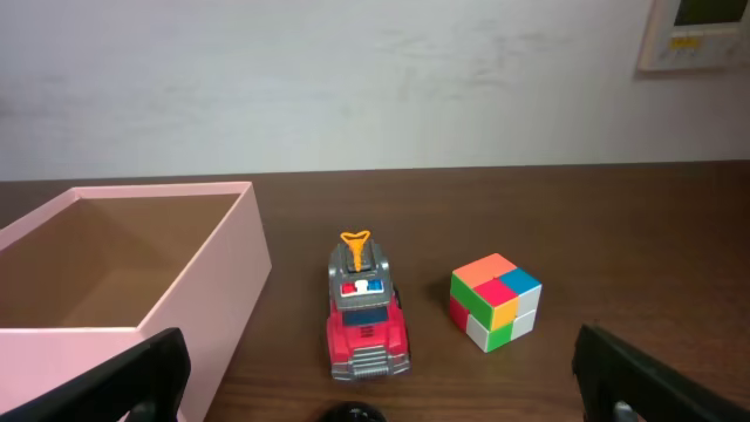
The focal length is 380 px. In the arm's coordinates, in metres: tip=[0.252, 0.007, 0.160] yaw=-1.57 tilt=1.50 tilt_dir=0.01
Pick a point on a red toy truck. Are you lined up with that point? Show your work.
Red toy truck: pixel (366, 322)
Where the gripper would land if it went straight down: below the picture
Error right in the picture: about -0.013 m
Error up in the picture: about 0.129 m
Picture right, in the arm's axes = (cos(yaw), sin(yaw)) = (cos(-1.57), sin(-1.57)) = (0.001, -1.000)
Picture up, in the arm's axes = (-sin(yaw), cos(yaw)) = (1.000, 0.001)
Move = error right * picture right + error up * picture up = -0.013 * (0.001, -1.000) + 0.129 * (1.000, 0.001) = (0.129, 0.013) m
Target = tip + move = (0.252, 0.007) + (0.129, 0.013) = (0.381, 0.020) m
Distance to move = sqrt(0.129^2 + 0.013^2) = 0.130 m
Lined up (within 0.02 m)? 0.130 >= 0.02, so no
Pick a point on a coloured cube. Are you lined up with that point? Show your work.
Coloured cube: pixel (496, 301)
Where the gripper would land if it went straight down: below the picture
Error right in the picture: about 0.082 m
Error up in the picture: about 0.146 m
Picture right, in the arm's axes = (cos(yaw), sin(yaw)) = (cos(-1.57), sin(-1.57)) = (0.001, -1.000)
Picture up, in the arm's axes = (-sin(yaw), cos(yaw)) = (1.000, 0.001)
Move = error right * picture right + error up * picture up = 0.082 * (0.001, -1.000) + 0.146 * (1.000, 0.001) = (0.146, -0.082) m
Target = tip + move = (0.252, 0.007) + (0.146, -0.082) = (0.398, -0.075) m
Distance to move = sqrt(0.146^2 + (-0.082)^2) = 0.167 m
Lined up (within 0.02 m)? 0.167 >= 0.02, so no
